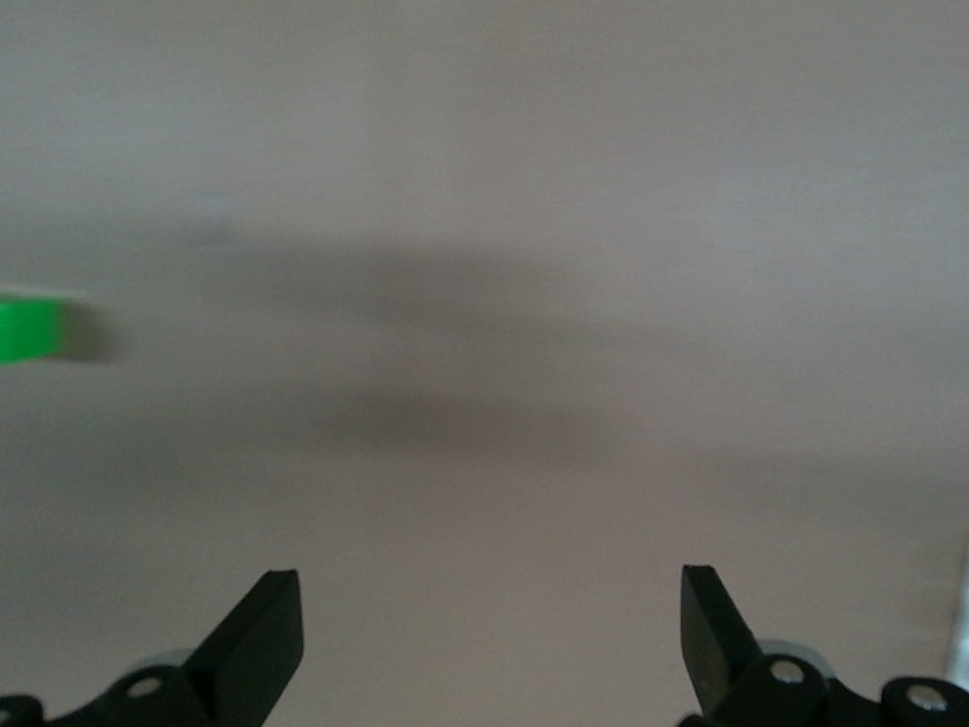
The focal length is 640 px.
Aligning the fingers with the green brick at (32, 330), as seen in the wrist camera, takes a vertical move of 50 mm up.
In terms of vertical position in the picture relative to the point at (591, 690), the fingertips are further up.
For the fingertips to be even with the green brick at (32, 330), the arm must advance 177 mm.
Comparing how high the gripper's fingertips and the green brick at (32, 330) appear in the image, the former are lower.
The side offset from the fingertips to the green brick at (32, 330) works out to 256 mm left.
